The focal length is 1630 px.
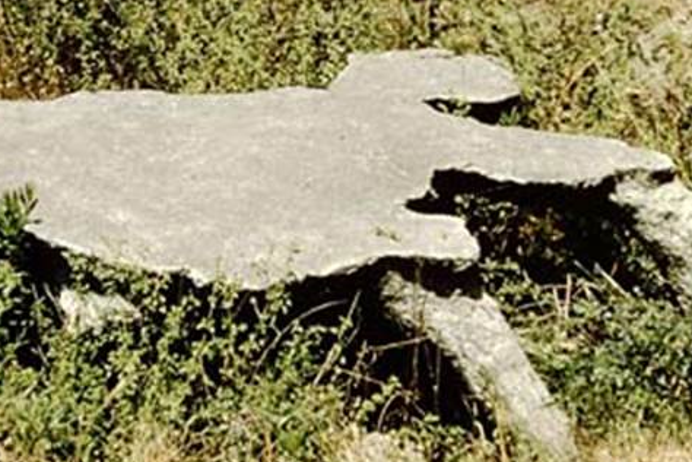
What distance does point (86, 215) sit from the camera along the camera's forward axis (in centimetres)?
474

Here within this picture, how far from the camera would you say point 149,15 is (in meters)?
6.47

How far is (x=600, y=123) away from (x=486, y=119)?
57 cm

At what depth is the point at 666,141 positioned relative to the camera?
6.02m

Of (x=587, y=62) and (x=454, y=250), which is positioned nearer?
(x=454, y=250)

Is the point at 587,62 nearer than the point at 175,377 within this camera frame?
No

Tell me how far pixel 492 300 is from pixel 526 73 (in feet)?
5.00

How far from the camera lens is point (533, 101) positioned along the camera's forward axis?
6.14m

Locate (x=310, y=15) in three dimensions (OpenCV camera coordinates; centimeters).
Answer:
(-14, -86, 646)

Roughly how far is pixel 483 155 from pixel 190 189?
94 cm

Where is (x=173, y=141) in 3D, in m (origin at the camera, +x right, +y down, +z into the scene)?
(-0.56, -0.29, 5.26)

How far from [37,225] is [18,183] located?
249 mm

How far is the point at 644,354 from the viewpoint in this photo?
491cm

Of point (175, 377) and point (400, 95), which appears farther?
point (400, 95)

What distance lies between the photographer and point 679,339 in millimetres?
4824

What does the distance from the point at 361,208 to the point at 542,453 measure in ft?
2.93

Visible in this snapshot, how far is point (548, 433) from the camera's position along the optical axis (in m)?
4.53

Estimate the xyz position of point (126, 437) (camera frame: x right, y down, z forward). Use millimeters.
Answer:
(-605, 568, 4483)

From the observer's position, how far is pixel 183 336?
4.66m

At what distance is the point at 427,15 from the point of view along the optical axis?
6634 millimetres

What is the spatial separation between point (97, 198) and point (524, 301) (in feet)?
4.86
